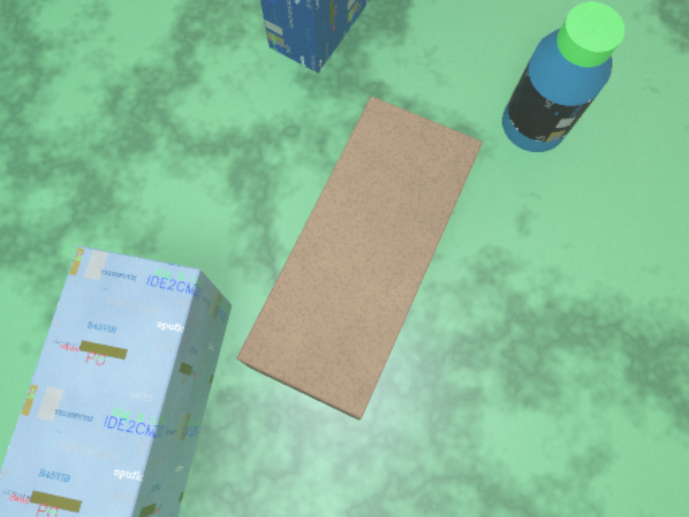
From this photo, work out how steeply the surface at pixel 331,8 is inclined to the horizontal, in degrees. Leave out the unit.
90

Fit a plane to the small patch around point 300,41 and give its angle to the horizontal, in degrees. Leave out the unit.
90

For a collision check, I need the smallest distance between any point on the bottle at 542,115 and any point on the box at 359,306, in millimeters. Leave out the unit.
41

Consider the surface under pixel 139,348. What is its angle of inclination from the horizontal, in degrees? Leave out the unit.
0

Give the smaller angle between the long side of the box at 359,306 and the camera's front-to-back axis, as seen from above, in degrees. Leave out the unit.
24

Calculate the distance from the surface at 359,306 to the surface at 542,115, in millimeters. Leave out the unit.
160

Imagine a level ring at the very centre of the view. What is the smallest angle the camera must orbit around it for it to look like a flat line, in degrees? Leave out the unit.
74

